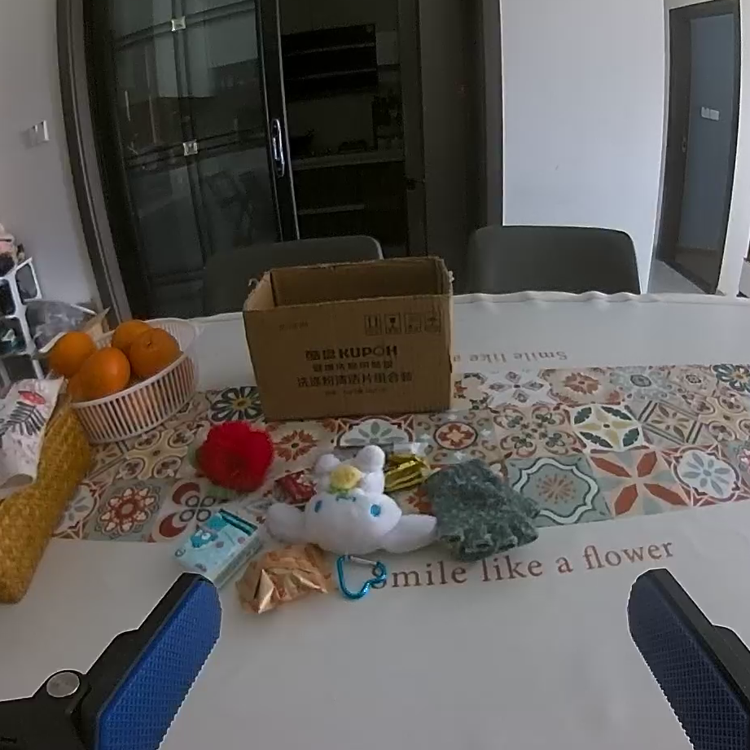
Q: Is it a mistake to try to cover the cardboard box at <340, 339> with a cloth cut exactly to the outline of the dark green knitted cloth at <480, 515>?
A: yes
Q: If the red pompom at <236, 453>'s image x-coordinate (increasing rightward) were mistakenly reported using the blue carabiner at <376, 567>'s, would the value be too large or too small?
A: too large
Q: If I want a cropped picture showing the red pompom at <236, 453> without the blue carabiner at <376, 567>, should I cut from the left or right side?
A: right
